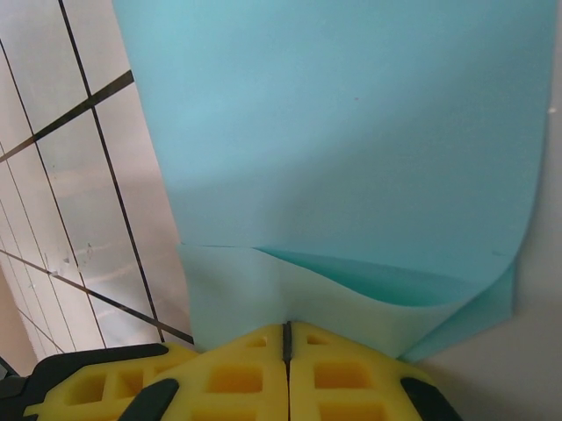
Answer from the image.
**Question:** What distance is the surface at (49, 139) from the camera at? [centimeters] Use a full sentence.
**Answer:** Measured from the camera, the surface at (49, 139) is 18.8 cm away.

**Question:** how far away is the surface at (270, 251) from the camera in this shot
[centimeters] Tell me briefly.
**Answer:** The depth of the surface at (270, 251) is 9.0 cm.

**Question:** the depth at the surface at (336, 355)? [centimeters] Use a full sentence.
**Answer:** In this image, the depth of the surface at (336, 355) is roughly 7.1 cm.

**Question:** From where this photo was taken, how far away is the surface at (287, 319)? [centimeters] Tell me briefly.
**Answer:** The camera depth at the surface at (287, 319) is 9.3 cm.

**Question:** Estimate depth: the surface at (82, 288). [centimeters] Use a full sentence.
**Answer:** From the lens, the surface at (82, 288) is about 23.4 cm away.

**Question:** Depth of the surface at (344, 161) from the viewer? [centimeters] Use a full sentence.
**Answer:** In this image, the depth of the surface at (344, 161) is roughly 6.8 cm.

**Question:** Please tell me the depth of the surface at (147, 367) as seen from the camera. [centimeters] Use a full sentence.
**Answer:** The z-distance from the camera to the surface at (147, 367) is 11.0 cm.

